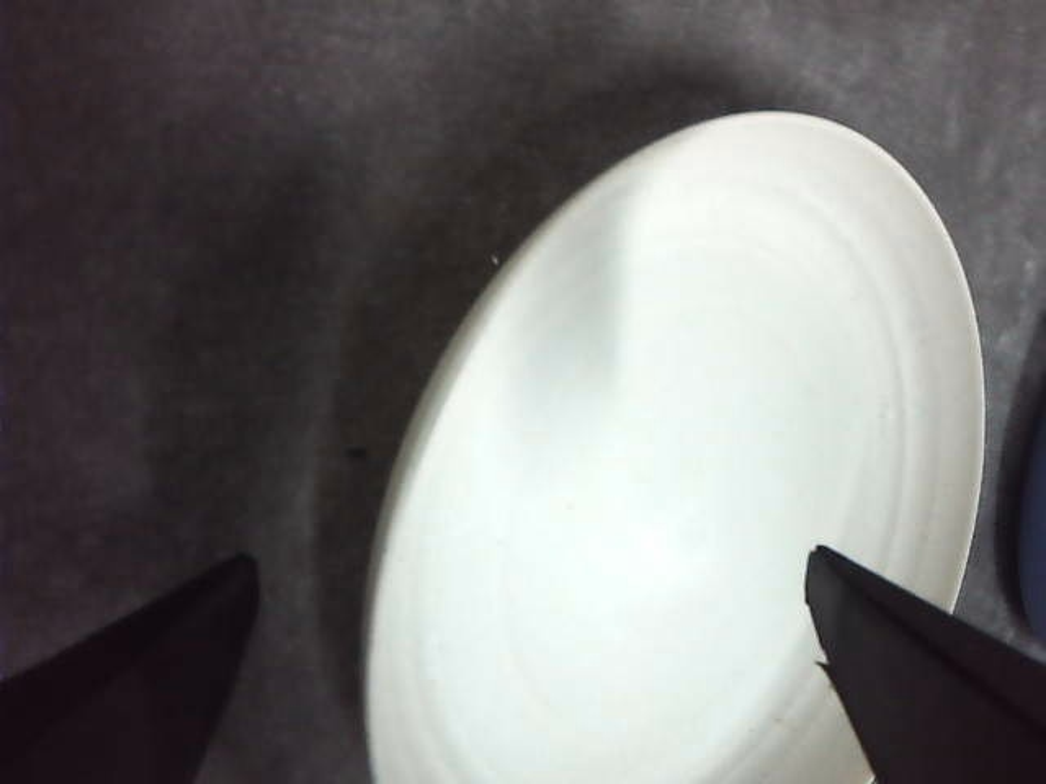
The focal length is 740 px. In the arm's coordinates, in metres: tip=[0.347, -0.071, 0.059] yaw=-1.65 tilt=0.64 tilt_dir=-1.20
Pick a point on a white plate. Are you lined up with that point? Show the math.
White plate: pixel (716, 374)
Going straight down, the gripper lands at: (458, 529)
Error right in the picture: about 0.075 m
Error up in the picture: about 0.027 m
Picture right, in the arm's axes = (cos(yaw), sin(yaw)) = (cos(-1.65), sin(-1.65)) = (-0.079, -0.997)
Picture up, in the arm's axes = (-sin(yaw), cos(yaw)) = (0.997, -0.079)
Move = error right * picture right + error up * picture up = 0.075 * (-0.079, -0.997) + 0.027 * (0.997, -0.079) = (0.021, -0.077) m
New position = tip + move = (0.347, -0.071) + (0.021, -0.077) = (0.368, -0.148) m
Distance to move = sqrt(0.021^2 + (-0.077)^2) = 0.080 m
Lined up (within 0.02 m)? 0.080 >= 0.02, so no
